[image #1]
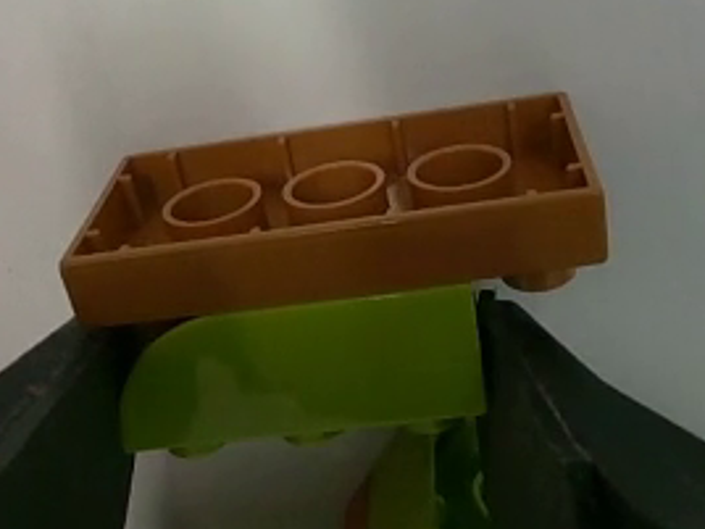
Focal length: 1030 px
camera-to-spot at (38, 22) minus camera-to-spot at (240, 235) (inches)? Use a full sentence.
Seen from the camera, the spot at (38, 22) lies further off than the spot at (240, 235) by about 0.8 inches.

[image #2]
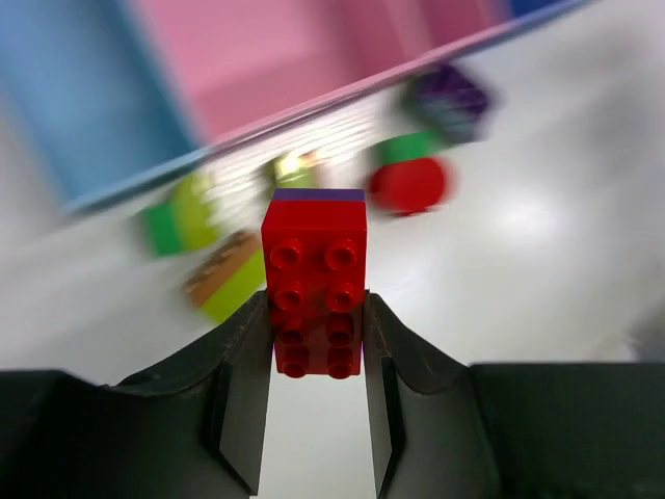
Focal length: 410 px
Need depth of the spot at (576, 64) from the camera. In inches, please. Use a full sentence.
The distance between the lens and the spot at (576, 64) is 16.5 inches.

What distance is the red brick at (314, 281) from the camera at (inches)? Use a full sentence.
Looking through the camera, the red brick at (314, 281) is about 5.1 inches away.

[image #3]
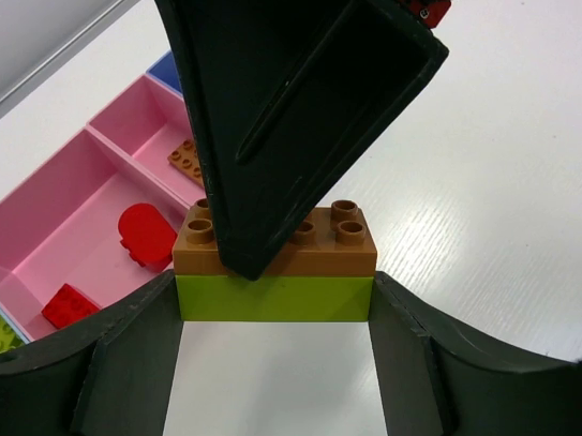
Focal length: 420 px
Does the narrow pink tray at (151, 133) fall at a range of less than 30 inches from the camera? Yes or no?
yes

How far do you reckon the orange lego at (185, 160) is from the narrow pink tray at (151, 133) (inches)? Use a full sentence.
The 3D distance between the orange lego at (185, 160) and the narrow pink tray at (151, 133) comes to 2.3 inches.

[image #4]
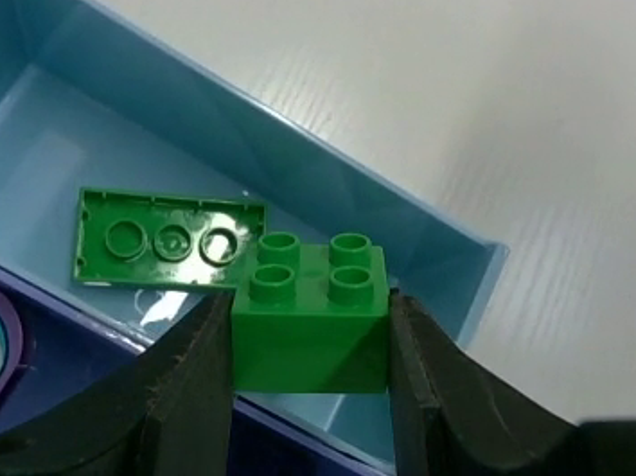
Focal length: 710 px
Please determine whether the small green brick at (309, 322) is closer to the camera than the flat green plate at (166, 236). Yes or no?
yes

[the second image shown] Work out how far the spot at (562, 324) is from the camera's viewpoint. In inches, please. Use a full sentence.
The range from the camera to the spot at (562, 324) is 17.0 inches.

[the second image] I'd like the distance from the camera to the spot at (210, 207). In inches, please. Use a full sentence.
The spot at (210, 207) appears at a camera distance of 10.2 inches.

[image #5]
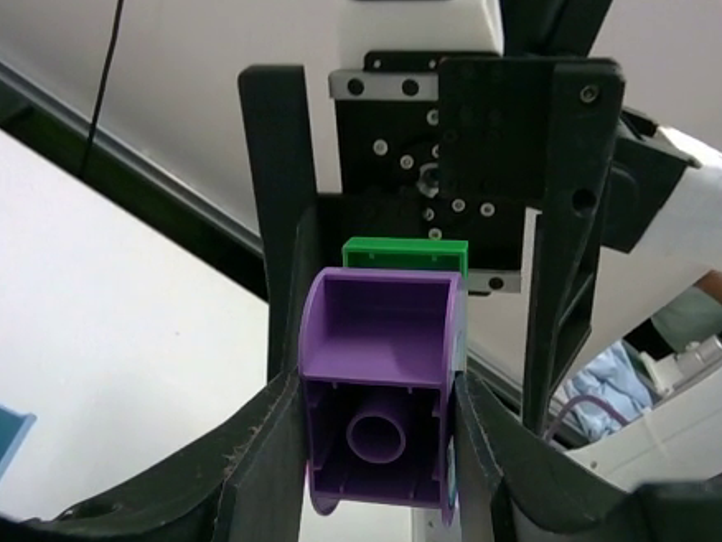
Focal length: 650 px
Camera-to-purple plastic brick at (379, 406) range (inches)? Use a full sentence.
Looking through the camera, the purple plastic brick at (379, 406) is about 5.3 inches away.

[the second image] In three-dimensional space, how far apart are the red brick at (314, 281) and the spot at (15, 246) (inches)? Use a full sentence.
The estimated distance from the spot at (15, 246) to the red brick at (314, 281) is 8.6 inches.

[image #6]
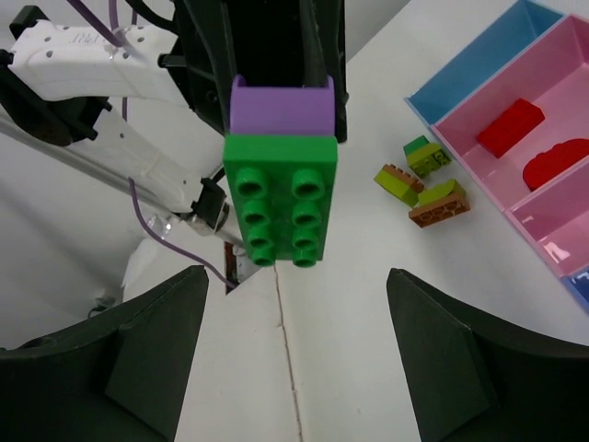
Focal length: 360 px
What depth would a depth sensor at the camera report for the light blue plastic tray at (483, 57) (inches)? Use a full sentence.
The depth of the light blue plastic tray at (483, 57) is 17.5 inches.

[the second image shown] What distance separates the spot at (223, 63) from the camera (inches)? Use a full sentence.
The distance between the lens and the spot at (223, 63) is 11.0 inches.

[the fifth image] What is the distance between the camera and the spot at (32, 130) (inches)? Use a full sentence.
The photo places the spot at (32, 130) at a depth of 33.1 inches.

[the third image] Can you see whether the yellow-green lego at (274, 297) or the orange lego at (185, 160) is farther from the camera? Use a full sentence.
Measured from the camera, the farther of the yellow-green lego at (274, 297) and the orange lego at (185, 160) is the orange lego.

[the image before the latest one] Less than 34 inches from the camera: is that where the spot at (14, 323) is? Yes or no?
yes

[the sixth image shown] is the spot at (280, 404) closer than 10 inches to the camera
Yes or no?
no

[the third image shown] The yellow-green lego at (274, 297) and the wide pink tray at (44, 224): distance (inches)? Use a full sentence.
The 3D distance between the yellow-green lego at (274, 297) and the wide pink tray at (44, 224) comes to 13.8 inches.

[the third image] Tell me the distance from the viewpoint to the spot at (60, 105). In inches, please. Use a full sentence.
Looking through the camera, the spot at (60, 105) is about 19.5 inches away.

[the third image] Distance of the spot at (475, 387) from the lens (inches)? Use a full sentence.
The photo places the spot at (475, 387) at a depth of 2.4 inches.

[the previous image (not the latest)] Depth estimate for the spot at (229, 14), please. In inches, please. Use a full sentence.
The distance from the camera to the spot at (229, 14) is 30.2 inches.

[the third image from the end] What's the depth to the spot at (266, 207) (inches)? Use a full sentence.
Along the camera's viewing axis, the spot at (266, 207) is 10.0 inches out.

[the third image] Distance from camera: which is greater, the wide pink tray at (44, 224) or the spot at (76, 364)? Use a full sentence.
Of the wide pink tray at (44, 224) and the spot at (76, 364), the one with the larger depth is the wide pink tray at (44, 224).

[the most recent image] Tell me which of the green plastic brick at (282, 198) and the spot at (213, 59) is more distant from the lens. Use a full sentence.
Of the green plastic brick at (282, 198) and the spot at (213, 59), the one farther from the camera is the spot at (213, 59).

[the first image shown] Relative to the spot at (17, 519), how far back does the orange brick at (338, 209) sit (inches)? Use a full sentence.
Along the optical axis, the orange brick at (338, 209) is offset behind the spot at (17, 519) by 1.2 inches.

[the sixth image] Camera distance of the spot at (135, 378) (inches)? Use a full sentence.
In camera coordinates, the spot at (135, 378) has a depth of 3.4 inches.

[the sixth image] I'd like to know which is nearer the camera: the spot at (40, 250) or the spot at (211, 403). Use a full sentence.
Out of the spot at (40, 250) and the spot at (211, 403), closest to the camera is the spot at (211, 403).

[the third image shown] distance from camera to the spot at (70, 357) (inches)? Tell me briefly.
The spot at (70, 357) sits 3.0 inches from the camera.

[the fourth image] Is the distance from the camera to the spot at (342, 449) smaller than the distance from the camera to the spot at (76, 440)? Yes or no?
no

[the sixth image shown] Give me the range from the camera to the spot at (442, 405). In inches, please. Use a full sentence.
In camera coordinates, the spot at (442, 405) has a depth of 3.7 inches.

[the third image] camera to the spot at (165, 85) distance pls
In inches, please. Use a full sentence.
From the lens, the spot at (165, 85) is about 15.4 inches away.

